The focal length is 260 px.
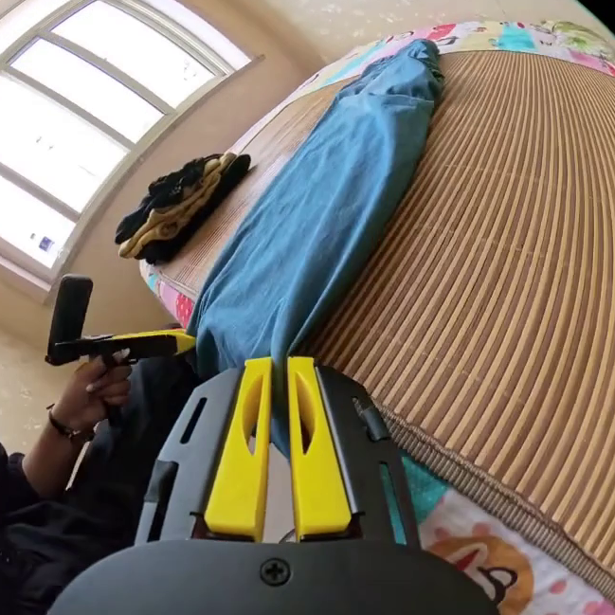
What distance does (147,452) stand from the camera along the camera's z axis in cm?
25.7

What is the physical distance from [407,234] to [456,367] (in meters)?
0.112

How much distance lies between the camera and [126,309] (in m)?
1.168

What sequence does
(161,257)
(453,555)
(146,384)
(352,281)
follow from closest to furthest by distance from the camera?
(453,555) < (352,281) < (146,384) < (161,257)

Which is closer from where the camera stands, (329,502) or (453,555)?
(329,502)

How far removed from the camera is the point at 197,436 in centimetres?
7.0

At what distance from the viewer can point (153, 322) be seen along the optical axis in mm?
1264

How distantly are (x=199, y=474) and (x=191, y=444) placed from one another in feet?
0.037

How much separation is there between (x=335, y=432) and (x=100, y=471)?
34.4cm

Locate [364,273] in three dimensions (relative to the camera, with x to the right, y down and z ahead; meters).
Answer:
(0.042, -0.026, 0.197)

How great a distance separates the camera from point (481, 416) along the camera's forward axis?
106 mm

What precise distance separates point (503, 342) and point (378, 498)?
0.364ft

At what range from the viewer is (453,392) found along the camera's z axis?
121mm

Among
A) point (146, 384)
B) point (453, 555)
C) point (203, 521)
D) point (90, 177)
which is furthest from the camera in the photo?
point (90, 177)

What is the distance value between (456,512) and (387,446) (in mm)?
68

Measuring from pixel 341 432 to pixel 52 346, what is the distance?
0.334m

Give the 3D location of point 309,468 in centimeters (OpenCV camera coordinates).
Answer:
(0.1, 4.4, 6.4)

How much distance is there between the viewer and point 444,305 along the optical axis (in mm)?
150

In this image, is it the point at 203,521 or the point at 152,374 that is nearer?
the point at 203,521

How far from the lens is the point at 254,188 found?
47.8 cm

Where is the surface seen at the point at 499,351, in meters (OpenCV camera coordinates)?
(0.101, 0.017, 0.119)

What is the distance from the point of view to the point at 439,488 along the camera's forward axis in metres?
0.098

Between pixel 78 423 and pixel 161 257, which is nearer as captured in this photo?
pixel 78 423
